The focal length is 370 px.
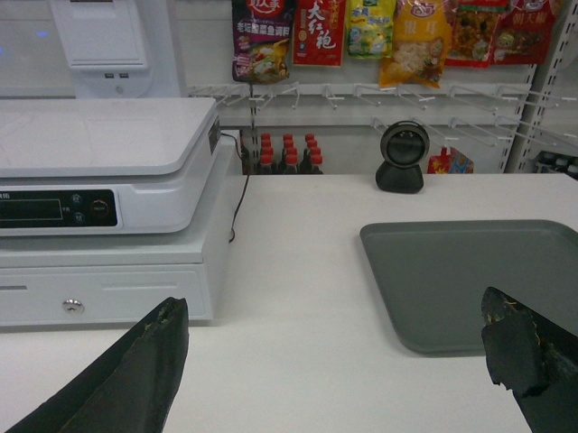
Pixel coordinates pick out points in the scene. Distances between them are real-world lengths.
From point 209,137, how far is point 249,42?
0.659 m

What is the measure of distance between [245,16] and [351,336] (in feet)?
3.022

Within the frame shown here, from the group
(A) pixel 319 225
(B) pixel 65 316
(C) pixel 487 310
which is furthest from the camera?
(A) pixel 319 225

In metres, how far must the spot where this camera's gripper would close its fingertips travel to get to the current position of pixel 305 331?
0.323

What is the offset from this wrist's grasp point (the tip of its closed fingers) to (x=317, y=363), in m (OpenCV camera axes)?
(0.013, 0.117, 0.272)

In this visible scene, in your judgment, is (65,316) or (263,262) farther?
(263,262)

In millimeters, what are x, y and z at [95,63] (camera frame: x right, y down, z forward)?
(-311, -255, 558)

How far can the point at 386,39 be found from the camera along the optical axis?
1008mm

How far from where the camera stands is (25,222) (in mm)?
330

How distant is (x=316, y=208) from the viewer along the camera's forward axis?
664mm

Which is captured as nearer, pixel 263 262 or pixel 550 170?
pixel 263 262

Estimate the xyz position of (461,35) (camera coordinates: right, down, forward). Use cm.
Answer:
(46.5, -54.3, 101.6)

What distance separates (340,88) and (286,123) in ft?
0.646

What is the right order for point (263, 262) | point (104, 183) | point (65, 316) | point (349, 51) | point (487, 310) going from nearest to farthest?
point (487, 310)
point (104, 183)
point (65, 316)
point (263, 262)
point (349, 51)

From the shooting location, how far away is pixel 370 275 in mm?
497

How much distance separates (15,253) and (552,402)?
16.64 inches

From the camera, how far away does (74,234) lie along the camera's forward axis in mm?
367

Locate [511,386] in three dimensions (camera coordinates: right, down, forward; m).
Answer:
(0.053, 0.040, 0.090)

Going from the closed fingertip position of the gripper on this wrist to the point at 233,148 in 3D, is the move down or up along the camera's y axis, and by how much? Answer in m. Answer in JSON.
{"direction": "up", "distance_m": 0.158}

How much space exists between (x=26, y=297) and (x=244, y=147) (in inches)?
34.33

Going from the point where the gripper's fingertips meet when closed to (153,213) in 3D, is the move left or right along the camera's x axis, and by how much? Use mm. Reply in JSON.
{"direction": "left", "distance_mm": 142}

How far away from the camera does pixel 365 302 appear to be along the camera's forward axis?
44.9cm

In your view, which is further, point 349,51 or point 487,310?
point 349,51

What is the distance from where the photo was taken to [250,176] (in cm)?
78.6

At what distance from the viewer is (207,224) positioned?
0.399 m

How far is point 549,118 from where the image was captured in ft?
3.892

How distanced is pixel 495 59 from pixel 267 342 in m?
1.103
